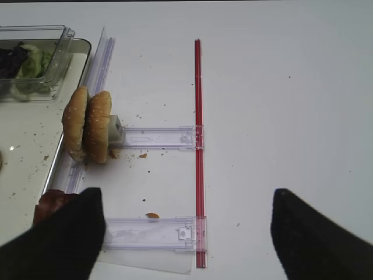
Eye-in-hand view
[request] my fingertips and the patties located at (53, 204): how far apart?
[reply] 0.222 m
